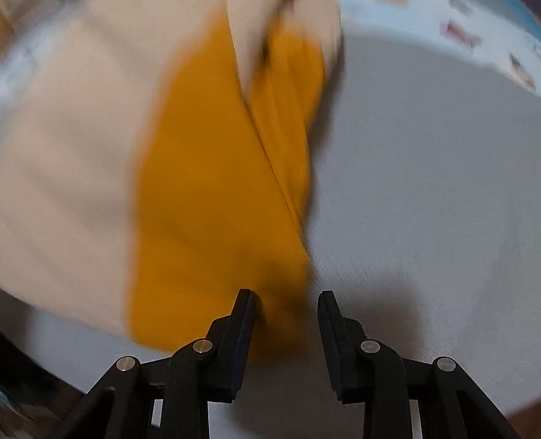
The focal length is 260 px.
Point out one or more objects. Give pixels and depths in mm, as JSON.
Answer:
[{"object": "garment", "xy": [198, 179], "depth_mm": 134}]

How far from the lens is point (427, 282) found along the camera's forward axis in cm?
15.4

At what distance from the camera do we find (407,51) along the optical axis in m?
0.214

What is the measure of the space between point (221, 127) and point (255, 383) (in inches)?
6.25

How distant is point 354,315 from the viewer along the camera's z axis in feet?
0.502

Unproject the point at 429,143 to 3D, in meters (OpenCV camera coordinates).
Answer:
(0.132, -0.065, 0.182)

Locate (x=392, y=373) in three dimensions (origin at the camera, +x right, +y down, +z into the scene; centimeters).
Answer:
(3.6, 4.6, 6.2)

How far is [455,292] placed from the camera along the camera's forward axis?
0.493 ft

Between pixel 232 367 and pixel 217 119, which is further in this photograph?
pixel 217 119

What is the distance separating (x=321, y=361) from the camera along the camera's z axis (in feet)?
0.479

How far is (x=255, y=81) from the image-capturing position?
5.70 inches

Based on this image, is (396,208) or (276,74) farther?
(396,208)

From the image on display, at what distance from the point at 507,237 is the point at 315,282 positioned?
0.595 feet

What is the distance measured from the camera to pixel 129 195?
0.141 metres

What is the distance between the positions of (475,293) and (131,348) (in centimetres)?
26.3

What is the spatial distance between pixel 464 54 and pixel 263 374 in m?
0.419

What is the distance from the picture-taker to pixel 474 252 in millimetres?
156

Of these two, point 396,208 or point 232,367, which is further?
point 396,208
